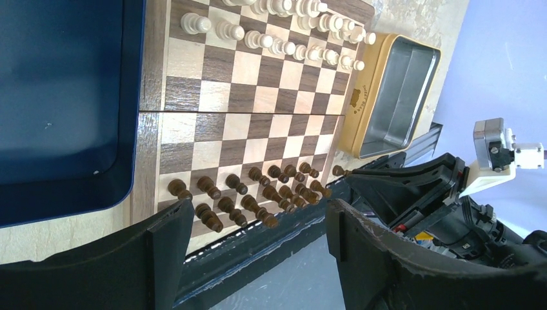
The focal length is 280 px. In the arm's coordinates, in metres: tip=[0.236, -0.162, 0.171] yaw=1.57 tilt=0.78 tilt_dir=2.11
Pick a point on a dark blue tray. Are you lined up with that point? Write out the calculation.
Dark blue tray: pixel (71, 41)
Going straight down, the gripper lands at: (166, 133)
Offset right in the image: about -0.048 m
Offset up in the image: about 0.075 m
Image right, in the arm's axes = (cos(yaw), sin(yaw)) = (cos(1.57), sin(1.57)) = (0.001, 1.000)
Image up, in the arm's axes = (-sin(yaw), cos(yaw)) = (-1.000, 0.001)
Move = offset right * image right + offset up * image up = -0.048 * (0.001, 1.000) + 0.075 * (-1.000, 0.001) = (-0.075, -0.048) m
Target = tip + move = (0.236, -0.162) + (-0.075, -0.048) = (0.161, -0.210) m
Length of the move = sqrt((-0.075)^2 + (-0.048)^2) = 0.089 m
Lined up (within 0.02 m)? 0.089 >= 0.02, so no
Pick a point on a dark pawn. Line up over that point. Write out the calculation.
Dark pawn: pixel (234, 183)
Going straight down, the gripper lands at: (166, 133)
Offset right in the image: about 0.059 m
Offset up in the image: about -0.071 m
Image right, in the arm's axes = (cos(yaw), sin(yaw)) = (cos(1.57), sin(1.57)) = (0.001, 1.000)
Image up, in the arm's axes = (-sin(yaw), cos(yaw)) = (-1.000, 0.001)
Move = offset right * image right + offset up * image up = 0.059 * (0.001, 1.000) + (-0.071) * (-1.000, 0.001) = (0.071, 0.059) m
Target = tip + move = (0.236, -0.162) + (0.071, 0.059) = (0.307, -0.103) m
Length of the move = sqrt(0.071^2 + 0.059^2) = 0.092 m
Already lined up (within 0.02 m)? 0.092 >= 0.02, so no
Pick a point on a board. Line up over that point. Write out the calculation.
Board: pixel (255, 103)
Going straight down, the gripper lands at: (166, 133)
Offset right in the image: about 0.095 m
Offset up in the image: about 0.010 m
Image right, in the arm's axes = (cos(yaw), sin(yaw)) = (cos(1.57), sin(1.57)) = (0.001, 1.000)
Image up, in the arm's axes = (-sin(yaw), cos(yaw)) = (-1.000, 0.001)
Move = offset right * image right + offset up * image up = 0.095 * (0.001, 1.000) + 0.010 * (-1.000, 0.001) = (-0.010, 0.095) m
Target = tip + move = (0.236, -0.162) + (-0.010, 0.095) = (0.226, -0.067) m
Length of the move = sqrt((-0.010)^2 + 0.095^2) = 0.096 m
Already lined up (within 0.02 m)? 0.096 >= 0.02, so no
